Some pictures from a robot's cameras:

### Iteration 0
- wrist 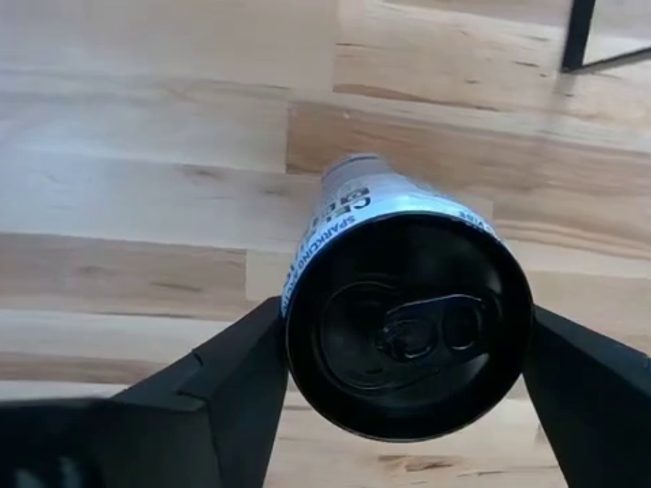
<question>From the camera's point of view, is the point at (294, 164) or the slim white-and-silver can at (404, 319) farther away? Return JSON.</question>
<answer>{"estimate": "point at (294, 164)"}</answer>
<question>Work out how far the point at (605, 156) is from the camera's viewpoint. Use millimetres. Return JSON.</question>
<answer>{"estimate_mm": 237}</answer>
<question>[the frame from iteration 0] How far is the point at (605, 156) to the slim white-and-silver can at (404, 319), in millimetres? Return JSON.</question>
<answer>{"estimate_mm": 215}</answer>

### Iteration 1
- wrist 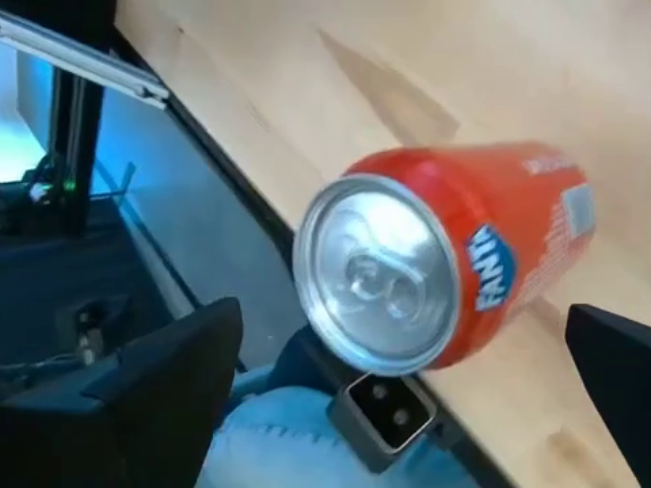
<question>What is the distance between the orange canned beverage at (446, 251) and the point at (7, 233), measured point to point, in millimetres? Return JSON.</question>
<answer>{"estimate_mm": 567}</answer>

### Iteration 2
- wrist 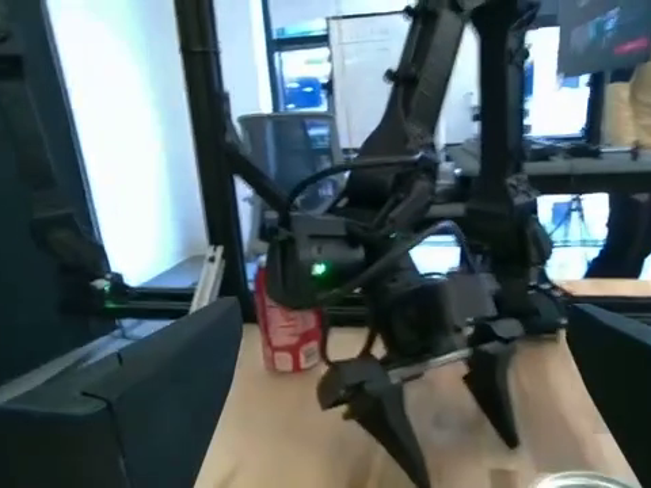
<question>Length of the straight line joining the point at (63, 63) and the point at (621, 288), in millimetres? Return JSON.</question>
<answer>{"estimate_mm": 2588}</answer>
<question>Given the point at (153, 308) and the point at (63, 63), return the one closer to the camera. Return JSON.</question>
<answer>{"estimate": "point at (153, 308)"}</answer>
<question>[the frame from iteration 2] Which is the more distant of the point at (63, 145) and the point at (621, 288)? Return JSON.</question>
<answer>{"estimate": "point at (63, 145)"}</answer>
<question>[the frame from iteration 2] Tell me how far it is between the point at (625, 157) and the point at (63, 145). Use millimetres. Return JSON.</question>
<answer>{"estimate_mm": 2309}</answer>
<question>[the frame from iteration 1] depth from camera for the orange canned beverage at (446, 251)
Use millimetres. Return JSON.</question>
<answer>{"estimate_mm": 100}</answer>
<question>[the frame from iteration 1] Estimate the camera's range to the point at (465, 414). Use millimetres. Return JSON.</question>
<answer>{"estimate_mm": 248}</answer>
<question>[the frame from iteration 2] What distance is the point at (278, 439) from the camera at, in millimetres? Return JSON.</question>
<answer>{"estimate_mm": 381}</answer>
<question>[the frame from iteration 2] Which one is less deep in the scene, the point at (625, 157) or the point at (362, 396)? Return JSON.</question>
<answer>{"estimate": "point at (362, 396)"}</answer>
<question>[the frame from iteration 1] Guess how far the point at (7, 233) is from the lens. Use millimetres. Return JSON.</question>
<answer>{"estimate_mm": 523}</answer>
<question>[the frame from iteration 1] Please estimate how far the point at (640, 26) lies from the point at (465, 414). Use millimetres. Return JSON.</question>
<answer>{"estimate_mm": 209}</answer>
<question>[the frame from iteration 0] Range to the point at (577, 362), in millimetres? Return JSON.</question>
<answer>{"estimate_mm": 76}</answer>
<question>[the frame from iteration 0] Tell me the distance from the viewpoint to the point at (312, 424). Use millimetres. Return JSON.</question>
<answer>{"estimate_mm": 281}</answer>
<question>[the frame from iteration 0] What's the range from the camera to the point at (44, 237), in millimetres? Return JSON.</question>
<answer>{"estimate_mm": 252}</answer>
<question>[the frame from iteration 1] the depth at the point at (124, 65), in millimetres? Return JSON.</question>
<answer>{"estimate_mm": 395}</answer>
